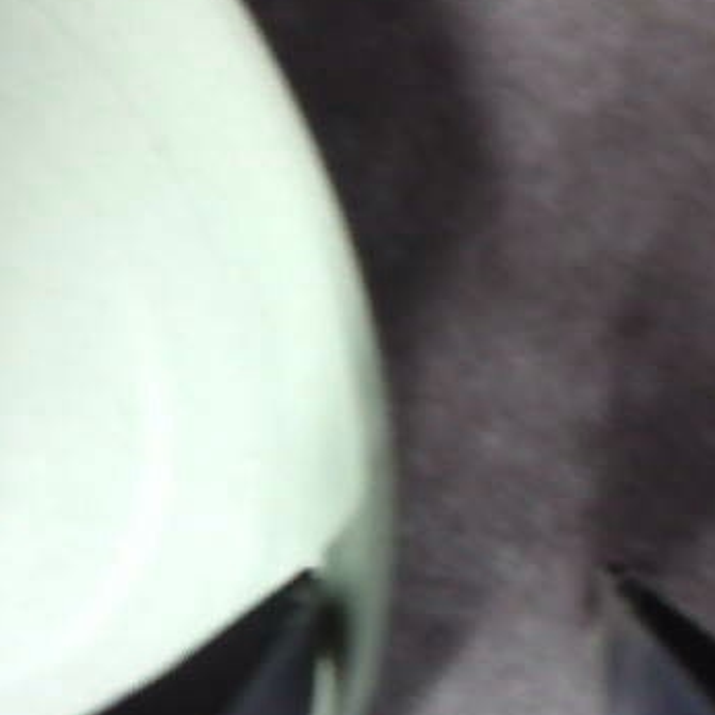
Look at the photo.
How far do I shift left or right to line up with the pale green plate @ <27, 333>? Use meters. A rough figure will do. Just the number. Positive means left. +0.07
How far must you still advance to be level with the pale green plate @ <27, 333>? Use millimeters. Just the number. 26
